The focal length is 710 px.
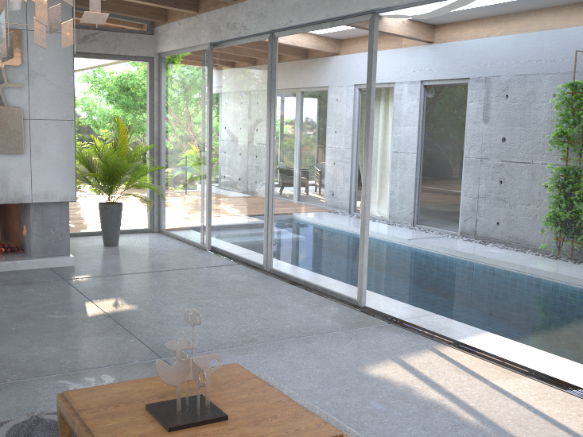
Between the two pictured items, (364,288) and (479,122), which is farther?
(479,122)

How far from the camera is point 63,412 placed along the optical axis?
3431mm

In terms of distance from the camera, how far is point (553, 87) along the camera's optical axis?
384 inches

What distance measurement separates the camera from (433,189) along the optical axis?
1191 cm

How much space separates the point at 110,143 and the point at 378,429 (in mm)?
7586

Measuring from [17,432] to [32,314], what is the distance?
2525mm

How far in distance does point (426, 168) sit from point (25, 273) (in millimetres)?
6921

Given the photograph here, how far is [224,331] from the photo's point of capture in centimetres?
585

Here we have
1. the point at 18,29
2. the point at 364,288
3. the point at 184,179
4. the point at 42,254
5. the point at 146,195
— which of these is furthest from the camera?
the point at 146,195

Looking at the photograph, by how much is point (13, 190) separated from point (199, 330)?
10.8 ft

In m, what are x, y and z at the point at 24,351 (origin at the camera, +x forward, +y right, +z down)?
(5.18, -1.99, 0.99)

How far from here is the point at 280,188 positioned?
7.98 meters

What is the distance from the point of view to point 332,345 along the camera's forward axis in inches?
220

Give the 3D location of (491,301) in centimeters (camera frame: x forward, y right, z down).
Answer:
(744, 209, 87)

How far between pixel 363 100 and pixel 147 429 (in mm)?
4249

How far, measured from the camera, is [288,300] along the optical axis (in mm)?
6953

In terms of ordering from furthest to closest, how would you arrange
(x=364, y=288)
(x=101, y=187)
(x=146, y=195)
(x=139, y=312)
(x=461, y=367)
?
(x=146, y=195) > (x=101, y=187) > (x=364, y=288) > (x=139, y=312) > (x=461, y=367)

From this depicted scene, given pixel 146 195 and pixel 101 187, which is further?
pixel 146 195

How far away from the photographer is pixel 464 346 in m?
5.65

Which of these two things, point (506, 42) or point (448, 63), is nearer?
point (506, 42)

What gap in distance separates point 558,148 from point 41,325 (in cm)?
696

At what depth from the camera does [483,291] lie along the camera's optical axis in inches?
311

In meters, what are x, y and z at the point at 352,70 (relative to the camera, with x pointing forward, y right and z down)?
(6.74, 0.58, -1.40)
